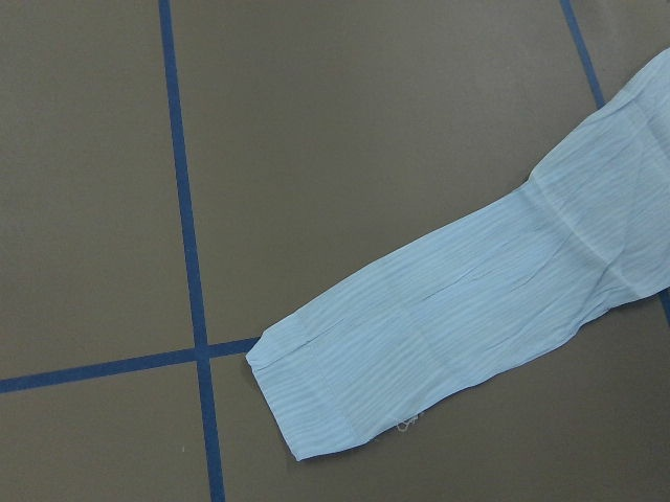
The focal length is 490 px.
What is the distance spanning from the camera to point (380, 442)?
1.236 feet

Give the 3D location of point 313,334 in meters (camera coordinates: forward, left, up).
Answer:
(0.390, 0.018, -0.064)

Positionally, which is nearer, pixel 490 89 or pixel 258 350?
pixel 258 350

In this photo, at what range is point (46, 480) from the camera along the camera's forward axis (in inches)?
13.70

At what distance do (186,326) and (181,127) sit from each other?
17.5 centimetres

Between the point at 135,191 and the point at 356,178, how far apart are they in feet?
0.62

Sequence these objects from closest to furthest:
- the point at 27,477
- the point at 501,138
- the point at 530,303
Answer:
1. the point at 27,477
2. the point at 530,303
3. the point at 501,138

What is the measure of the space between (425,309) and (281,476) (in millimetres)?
171

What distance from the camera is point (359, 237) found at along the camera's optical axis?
16.41 inches

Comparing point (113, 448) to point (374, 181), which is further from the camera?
point (374, 181)

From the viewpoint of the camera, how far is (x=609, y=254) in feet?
1.42

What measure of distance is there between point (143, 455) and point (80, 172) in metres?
0.23

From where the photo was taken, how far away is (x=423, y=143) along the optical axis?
445mm

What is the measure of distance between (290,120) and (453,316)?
22.3 cm

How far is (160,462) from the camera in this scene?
0.36 m

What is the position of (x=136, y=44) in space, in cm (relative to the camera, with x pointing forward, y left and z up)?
(44.4, 18.2, 19.2)

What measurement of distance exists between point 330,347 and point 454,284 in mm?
118

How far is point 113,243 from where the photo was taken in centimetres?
39.6

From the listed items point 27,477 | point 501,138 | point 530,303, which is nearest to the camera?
point 27,477

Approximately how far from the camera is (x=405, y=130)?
17.59 inches

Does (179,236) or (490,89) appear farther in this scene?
(490,89)

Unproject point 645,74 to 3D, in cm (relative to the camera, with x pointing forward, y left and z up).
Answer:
(48.5, -31.1, 18.0)

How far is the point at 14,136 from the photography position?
411 mm
